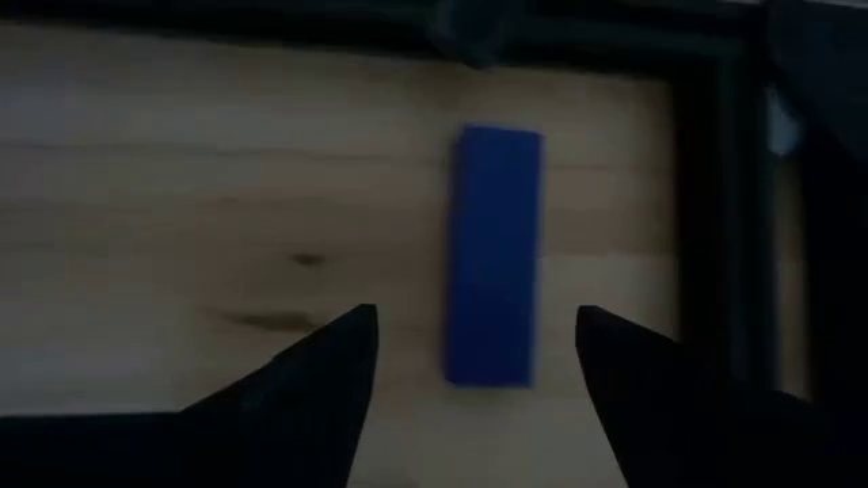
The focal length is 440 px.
### how far up or down should you move the gripper, in its own frame, to line up on the blue block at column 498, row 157? Report lengths in mm.
35 millimetres up.

### Along the line the hand is pointing, how far ahead of the fingertips does the blue block lie? Report lengths in mm.
33 millimetres.

